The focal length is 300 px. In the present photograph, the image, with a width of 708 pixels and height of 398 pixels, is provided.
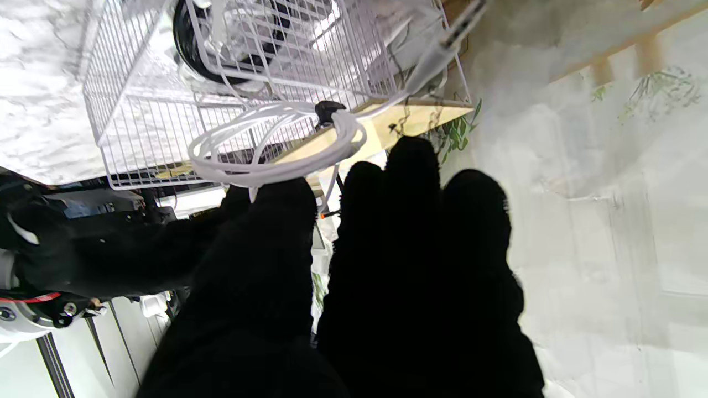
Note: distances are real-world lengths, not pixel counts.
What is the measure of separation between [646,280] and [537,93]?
35.9 centimetres

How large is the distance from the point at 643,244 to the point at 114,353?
5142 mm

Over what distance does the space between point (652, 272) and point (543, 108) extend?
0.318 m

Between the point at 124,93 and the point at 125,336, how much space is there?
5310 mm

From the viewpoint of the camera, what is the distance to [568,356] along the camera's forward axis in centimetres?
56.0

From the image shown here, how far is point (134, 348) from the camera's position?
4408 millimetres

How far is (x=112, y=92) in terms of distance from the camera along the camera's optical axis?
1.079ft

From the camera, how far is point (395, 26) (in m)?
0.509

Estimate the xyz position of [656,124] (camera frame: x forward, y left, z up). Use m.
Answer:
(0.418, -0.436, 0.123)

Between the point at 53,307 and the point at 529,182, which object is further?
the point at 529,182

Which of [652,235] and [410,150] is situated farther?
[652,235]

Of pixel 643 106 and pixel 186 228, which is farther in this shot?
pixel 643 106

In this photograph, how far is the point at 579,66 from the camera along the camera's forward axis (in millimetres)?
499

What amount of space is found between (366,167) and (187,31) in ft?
0.970

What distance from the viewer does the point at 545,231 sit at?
58.2 centimetres

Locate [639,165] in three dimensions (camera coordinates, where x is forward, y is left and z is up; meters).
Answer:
(0.441, -0.432, 0.068)

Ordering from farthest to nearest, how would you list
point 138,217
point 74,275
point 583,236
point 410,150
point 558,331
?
1. point 138,217
2. point 558,331
3. point 583,236
4. point 74,275
5. point 410,150

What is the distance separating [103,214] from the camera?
105.5 centimetres

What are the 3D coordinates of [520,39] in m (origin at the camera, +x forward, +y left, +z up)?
(0.591, -0.342, 0.339)

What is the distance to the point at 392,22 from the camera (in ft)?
1.618

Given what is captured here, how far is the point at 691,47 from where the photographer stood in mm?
377

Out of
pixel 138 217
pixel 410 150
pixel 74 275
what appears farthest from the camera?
pixel 138 217

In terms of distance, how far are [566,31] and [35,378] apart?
3.963 metres
